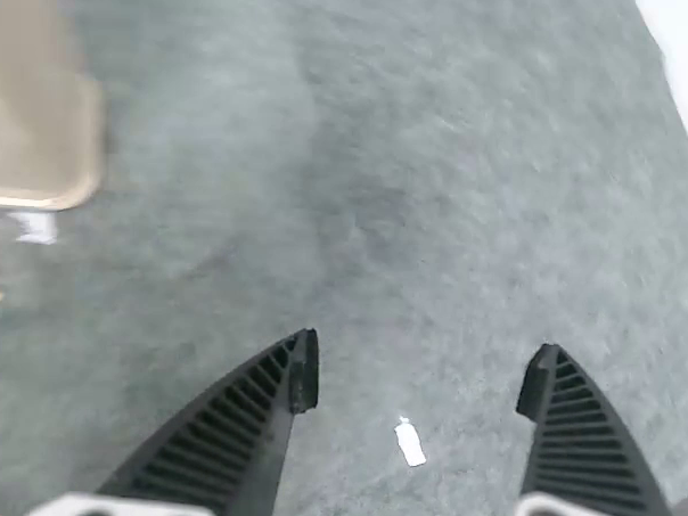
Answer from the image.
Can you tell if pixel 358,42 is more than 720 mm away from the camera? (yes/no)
No.

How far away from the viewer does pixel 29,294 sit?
231 mm.

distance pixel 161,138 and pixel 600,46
318 mm.

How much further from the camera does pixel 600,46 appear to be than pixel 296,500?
126 mm.

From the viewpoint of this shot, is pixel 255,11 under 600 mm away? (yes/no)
Yes.

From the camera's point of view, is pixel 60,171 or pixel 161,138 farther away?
Pixel 161,138.

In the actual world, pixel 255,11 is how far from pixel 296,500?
260 mm.

